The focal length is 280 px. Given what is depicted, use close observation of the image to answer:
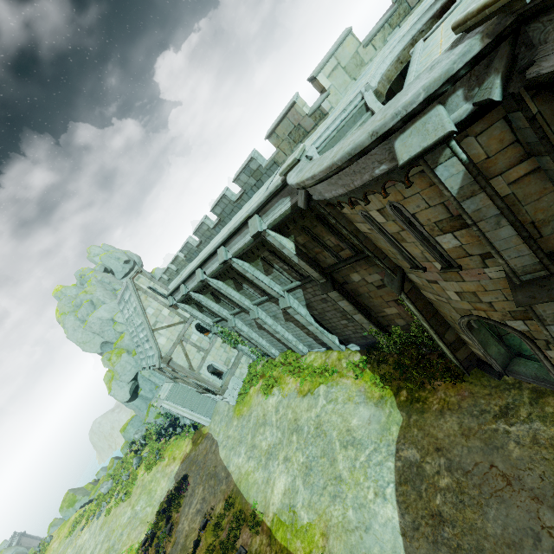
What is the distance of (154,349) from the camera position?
22.2 m

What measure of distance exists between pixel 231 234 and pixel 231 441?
1702 cm

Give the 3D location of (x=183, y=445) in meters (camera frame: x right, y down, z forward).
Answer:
(-9.53, 17.08, 28.09)

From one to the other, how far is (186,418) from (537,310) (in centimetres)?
3166

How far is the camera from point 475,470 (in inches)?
364

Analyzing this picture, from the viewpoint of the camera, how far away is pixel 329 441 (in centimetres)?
1397

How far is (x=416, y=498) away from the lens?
32.7 feet

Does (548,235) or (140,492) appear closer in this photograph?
(548,235)

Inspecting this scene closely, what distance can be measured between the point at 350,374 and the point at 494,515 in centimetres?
832

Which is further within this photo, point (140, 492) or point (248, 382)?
point (140, 492)

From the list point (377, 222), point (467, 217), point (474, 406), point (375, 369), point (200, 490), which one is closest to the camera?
point (467, 217)

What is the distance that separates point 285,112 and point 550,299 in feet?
36.1

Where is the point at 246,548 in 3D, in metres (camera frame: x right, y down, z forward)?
(-1.61, 14.24, 14.53)

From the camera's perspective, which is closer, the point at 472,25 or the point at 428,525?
the point at 472,25

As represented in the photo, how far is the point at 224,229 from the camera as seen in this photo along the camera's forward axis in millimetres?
17953

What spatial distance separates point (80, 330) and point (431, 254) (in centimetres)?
4129

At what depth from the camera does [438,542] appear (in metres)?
8.84

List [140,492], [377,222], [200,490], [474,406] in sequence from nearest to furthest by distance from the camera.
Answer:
[377,222], [474,406], [200,490], [140,492]

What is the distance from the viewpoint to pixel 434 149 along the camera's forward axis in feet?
14.7

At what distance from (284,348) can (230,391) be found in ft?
21.9

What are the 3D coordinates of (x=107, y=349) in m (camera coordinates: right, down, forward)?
(-22.22, 9.49, 36.38)

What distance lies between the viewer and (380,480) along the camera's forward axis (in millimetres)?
11078

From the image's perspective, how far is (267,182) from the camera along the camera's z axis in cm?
1465
